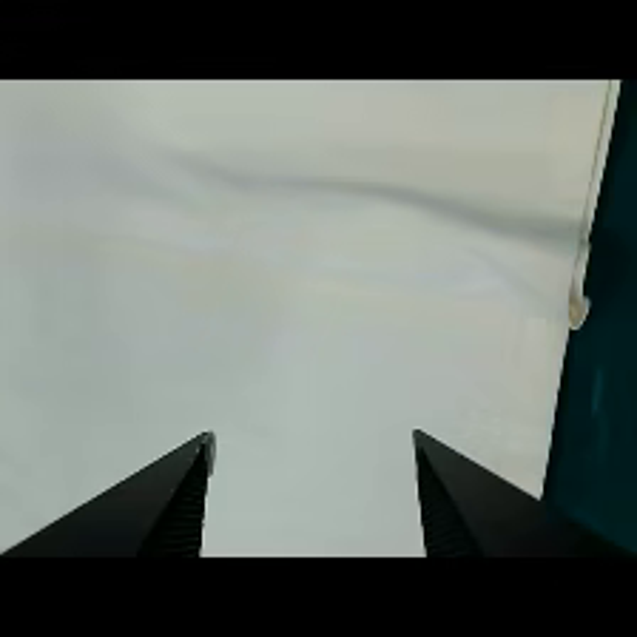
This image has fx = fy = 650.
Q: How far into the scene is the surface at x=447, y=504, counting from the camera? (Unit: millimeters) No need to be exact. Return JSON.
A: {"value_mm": 148}
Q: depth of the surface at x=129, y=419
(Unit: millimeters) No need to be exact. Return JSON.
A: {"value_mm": 386}
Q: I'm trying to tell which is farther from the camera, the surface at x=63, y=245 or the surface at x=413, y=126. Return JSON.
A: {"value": "surface at x=63, y=245"}
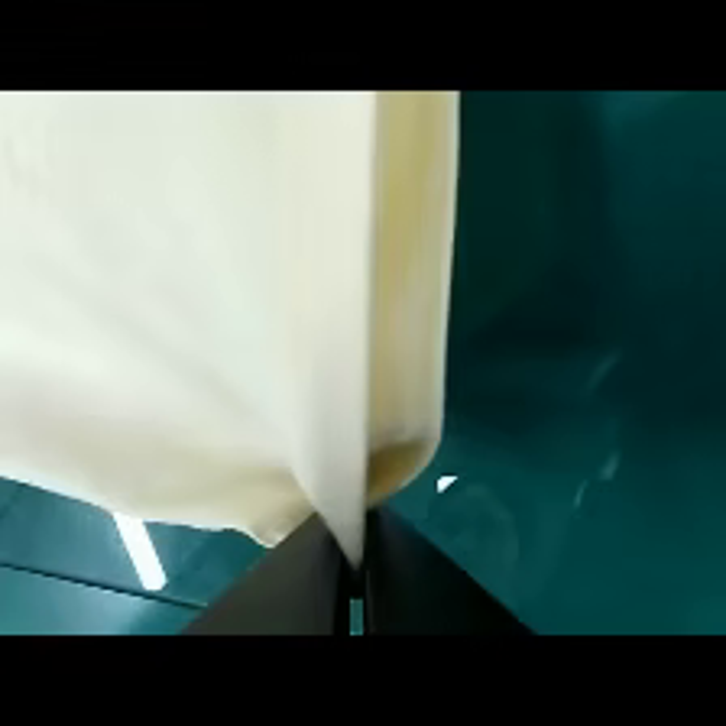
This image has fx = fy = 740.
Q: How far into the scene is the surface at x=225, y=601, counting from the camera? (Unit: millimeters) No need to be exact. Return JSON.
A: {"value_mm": 113}
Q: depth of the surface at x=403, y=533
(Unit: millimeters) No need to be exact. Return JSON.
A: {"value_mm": 140}
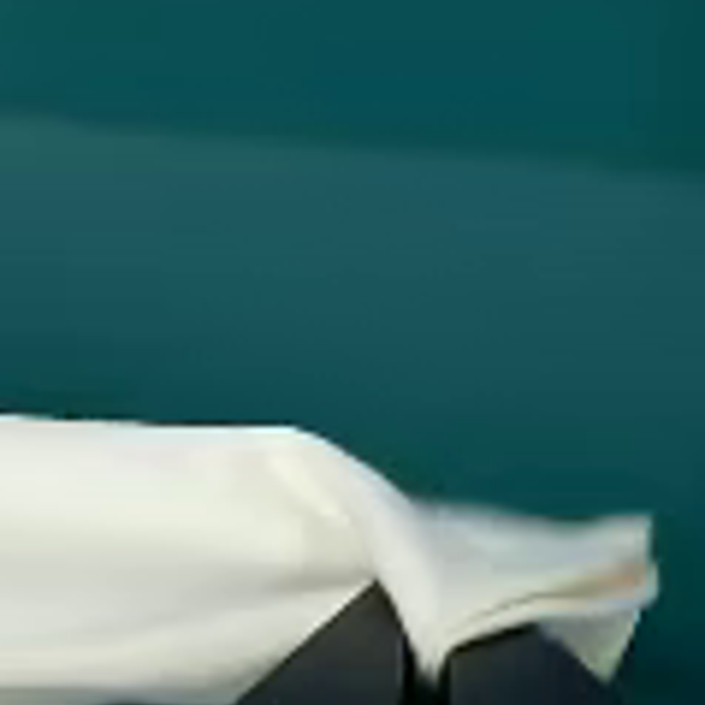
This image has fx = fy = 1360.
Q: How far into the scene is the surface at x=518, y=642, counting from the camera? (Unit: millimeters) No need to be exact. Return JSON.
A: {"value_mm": 142}
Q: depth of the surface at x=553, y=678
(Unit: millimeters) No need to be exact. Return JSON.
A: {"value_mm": 132}
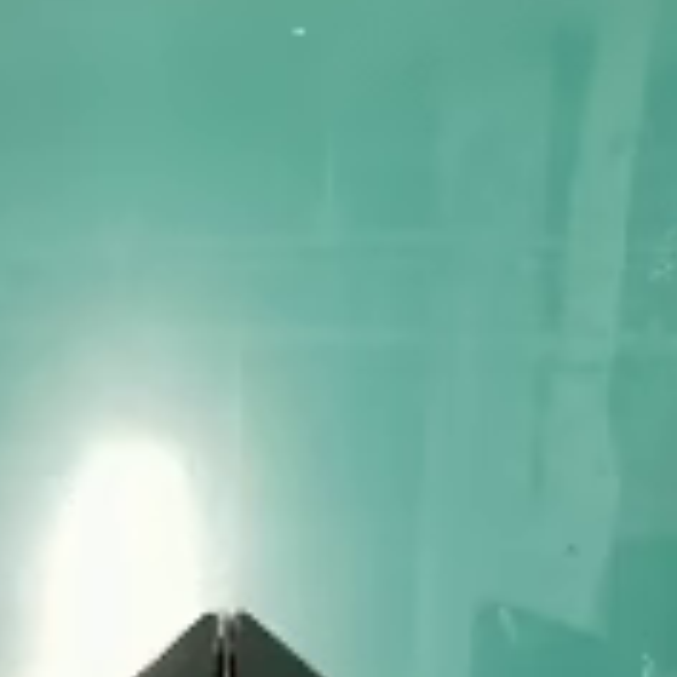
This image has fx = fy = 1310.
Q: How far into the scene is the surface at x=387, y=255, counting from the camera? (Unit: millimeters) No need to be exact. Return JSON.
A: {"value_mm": 299}
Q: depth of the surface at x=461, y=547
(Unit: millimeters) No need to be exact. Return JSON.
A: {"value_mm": 284}
